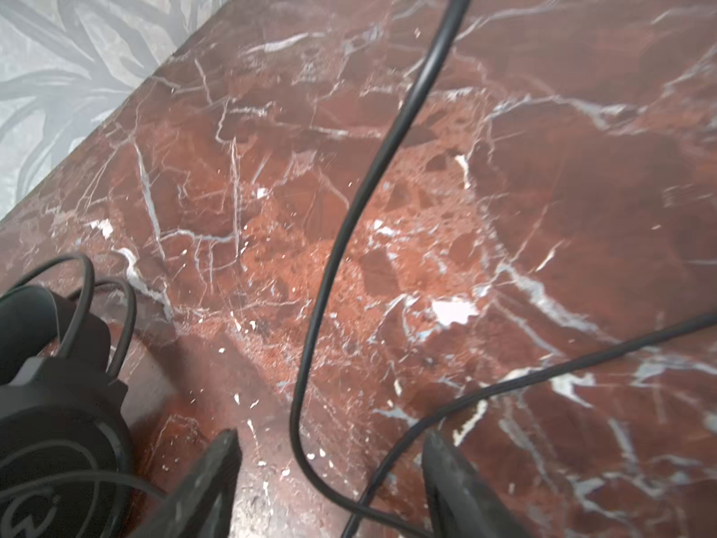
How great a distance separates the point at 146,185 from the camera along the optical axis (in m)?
0.30

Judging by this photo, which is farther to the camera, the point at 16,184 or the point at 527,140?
the point at 16,184

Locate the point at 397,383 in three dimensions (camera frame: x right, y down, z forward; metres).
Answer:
(0.018, 0.054, 0.155)

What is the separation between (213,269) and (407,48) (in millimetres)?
252

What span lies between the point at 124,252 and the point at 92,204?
0.381 ft

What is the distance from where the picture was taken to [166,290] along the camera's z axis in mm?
224

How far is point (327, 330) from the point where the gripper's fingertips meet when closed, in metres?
0.09

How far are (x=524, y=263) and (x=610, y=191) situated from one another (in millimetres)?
59

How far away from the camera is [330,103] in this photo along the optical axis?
10.95 inches

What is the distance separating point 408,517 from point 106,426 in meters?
0.15

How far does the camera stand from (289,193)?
238 millimetres

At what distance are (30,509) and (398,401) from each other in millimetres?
165

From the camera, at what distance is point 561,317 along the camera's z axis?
153 millimetres

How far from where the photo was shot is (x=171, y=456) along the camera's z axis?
0.16 m

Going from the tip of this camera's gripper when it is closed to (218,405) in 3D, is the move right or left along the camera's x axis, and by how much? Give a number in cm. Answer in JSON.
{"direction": "left", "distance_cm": 7.2}

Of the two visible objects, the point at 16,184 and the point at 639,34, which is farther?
the point at 16,184

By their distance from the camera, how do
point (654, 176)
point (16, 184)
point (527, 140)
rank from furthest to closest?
point (16, 184) > point (527, 140) > point (654, 176)

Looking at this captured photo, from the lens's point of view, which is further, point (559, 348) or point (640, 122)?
point (640, 122)

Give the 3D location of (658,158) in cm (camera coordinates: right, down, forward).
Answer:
(15.5, -5.4, 17.8)

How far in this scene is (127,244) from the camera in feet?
0.87

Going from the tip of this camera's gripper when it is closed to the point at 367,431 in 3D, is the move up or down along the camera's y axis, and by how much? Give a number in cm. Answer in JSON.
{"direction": "down", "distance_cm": 2.3}

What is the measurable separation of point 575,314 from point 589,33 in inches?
7.90

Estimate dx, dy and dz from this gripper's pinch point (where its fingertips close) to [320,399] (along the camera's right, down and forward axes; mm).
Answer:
(-10, 14, 67)

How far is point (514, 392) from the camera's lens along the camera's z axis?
0.14 m

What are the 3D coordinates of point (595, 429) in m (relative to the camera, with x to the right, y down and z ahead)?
(0.093, 0.060, 0.131)

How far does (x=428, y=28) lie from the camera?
0.952 ft

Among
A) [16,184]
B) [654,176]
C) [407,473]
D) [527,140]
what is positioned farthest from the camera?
[16,184]
